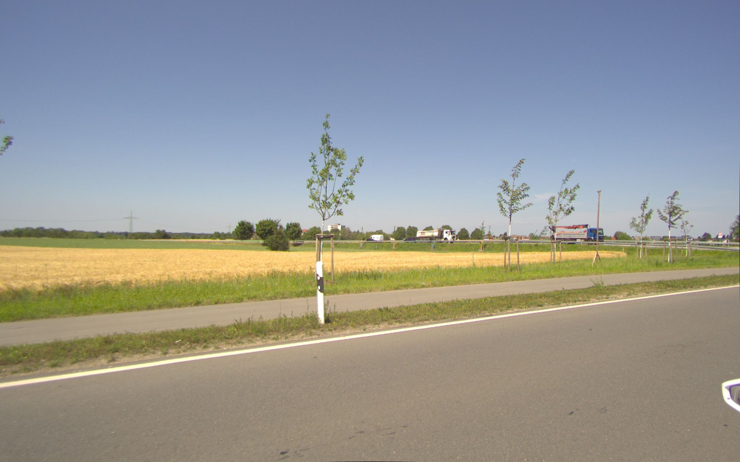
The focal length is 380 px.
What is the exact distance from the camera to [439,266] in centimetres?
1946

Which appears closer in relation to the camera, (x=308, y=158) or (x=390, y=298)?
(x=390, y=298)

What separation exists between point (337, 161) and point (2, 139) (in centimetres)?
903

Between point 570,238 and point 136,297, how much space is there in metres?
72.8

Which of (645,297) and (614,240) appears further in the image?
(614,240)

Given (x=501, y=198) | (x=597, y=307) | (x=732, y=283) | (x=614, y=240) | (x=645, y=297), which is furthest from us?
(x=614, y=240)

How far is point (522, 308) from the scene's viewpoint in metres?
7.50

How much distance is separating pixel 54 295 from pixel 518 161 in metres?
19.0

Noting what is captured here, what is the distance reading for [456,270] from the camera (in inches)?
686

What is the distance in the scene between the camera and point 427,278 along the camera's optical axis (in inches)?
579

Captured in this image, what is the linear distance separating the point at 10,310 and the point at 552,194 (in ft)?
94.4

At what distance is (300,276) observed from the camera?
14860 millimetres

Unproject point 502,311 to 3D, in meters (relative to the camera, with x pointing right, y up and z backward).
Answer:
(2.44, -1.40, -7.16)

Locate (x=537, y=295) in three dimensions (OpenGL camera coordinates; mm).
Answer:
(4122, -1481, -9533)

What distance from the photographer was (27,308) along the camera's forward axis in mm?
8515

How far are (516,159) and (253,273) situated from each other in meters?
13.8

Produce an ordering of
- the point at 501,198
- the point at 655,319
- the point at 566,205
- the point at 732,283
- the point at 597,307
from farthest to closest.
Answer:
1. the point at 566,205
2. the point at 501,198
3. the point at 732,283
4. the point at 597,307
5. the point at 655,319

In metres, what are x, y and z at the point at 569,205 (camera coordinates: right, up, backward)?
(14.24, 2.00, -27.43)

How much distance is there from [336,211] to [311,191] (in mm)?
1250

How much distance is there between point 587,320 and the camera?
6.58 metres

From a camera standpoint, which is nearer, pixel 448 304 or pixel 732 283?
pixel 448 304

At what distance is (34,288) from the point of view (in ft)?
35.7

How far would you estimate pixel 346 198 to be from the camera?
47.0ft
